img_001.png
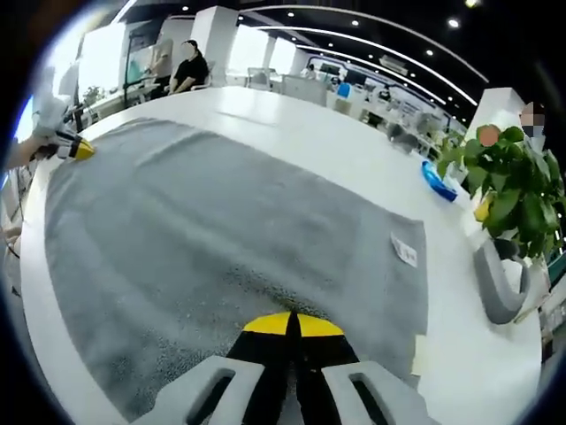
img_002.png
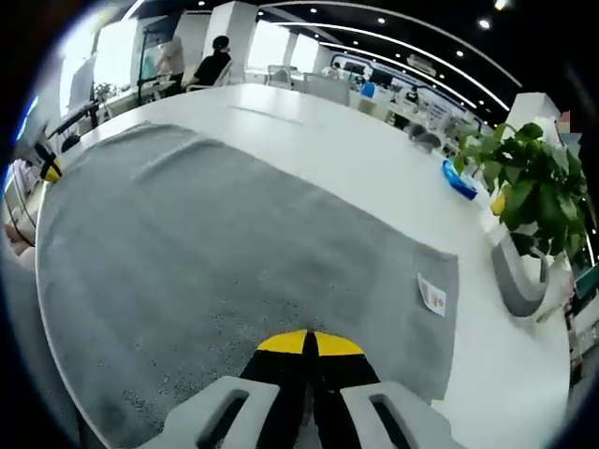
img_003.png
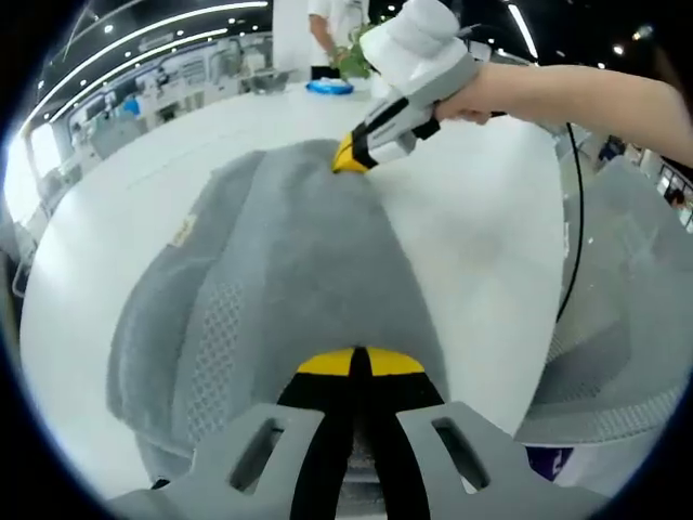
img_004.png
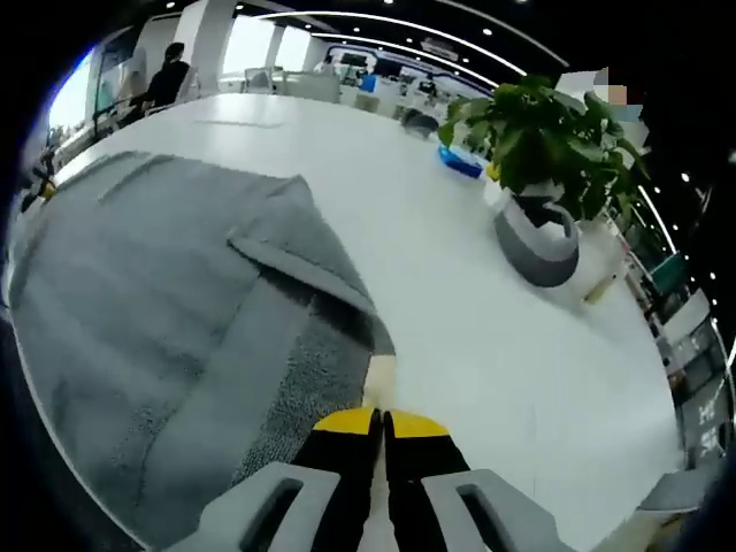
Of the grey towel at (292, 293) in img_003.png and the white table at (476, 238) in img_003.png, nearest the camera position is the grey towel.
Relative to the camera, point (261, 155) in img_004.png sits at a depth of eleven inches.
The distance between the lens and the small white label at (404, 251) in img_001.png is eight inches.
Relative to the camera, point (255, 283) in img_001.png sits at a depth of five inches.
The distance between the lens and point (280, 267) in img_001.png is six inches.
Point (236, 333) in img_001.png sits four inches from the camera.
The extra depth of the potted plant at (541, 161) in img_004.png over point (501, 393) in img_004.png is four inches.
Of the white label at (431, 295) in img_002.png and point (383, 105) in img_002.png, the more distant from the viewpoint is point (383, 105) in img_002.png.
